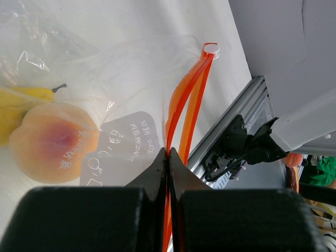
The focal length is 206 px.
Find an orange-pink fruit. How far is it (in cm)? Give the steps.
Location: (49, 143)
Edges: (31, 178), (74, 106)
Size in pixels = √((74 - 31)² + (178 - 106)²) = 84 px
True size ≈ 10.1 cm
Distance from the camera = focal length · true size / size in pixels = 206 · 10.1 / 84 = 24.8 cm
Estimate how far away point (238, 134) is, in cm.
50.7
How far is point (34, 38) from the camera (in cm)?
24.8
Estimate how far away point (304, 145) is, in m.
0.707
